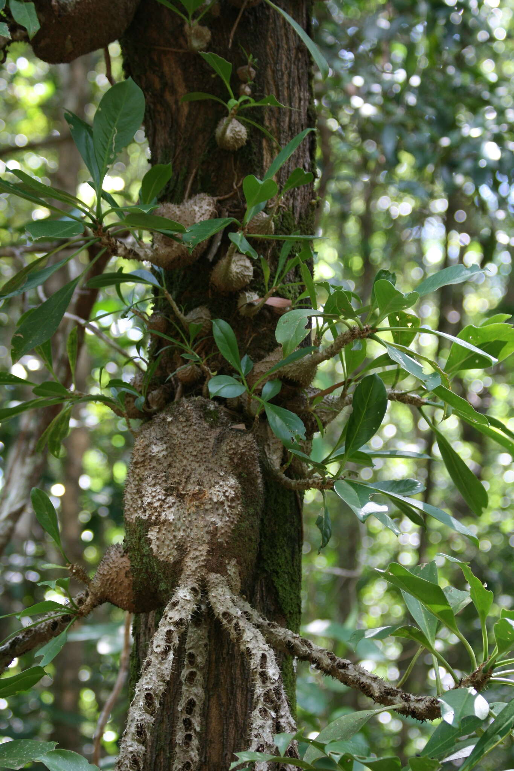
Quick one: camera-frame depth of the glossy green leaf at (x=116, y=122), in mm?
813 millimeters
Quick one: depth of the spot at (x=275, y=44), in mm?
984 millimeters
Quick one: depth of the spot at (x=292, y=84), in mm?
986 millimeters
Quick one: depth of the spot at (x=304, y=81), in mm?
1011 millimeters
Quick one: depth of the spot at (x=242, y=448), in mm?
817 millimeters
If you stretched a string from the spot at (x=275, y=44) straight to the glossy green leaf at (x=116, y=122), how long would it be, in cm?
26.5 centimeters
